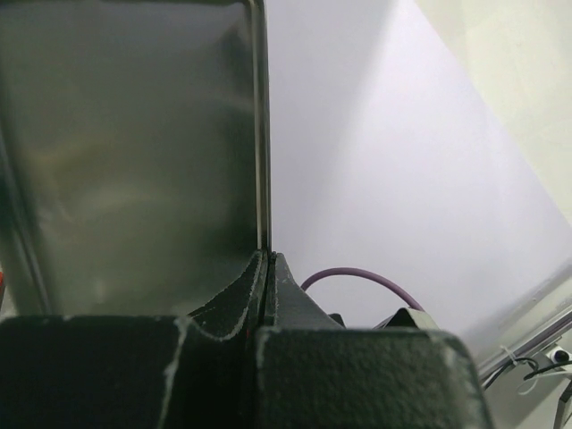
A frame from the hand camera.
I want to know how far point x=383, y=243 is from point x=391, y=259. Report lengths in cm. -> 3.8 centimetres
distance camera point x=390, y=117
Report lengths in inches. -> 29.5 inches
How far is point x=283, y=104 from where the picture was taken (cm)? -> 75.4 centimetres
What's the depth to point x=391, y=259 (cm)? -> 74.9 centimetres
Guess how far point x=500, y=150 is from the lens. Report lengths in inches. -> 29.4 inches
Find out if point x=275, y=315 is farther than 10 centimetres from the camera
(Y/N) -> N
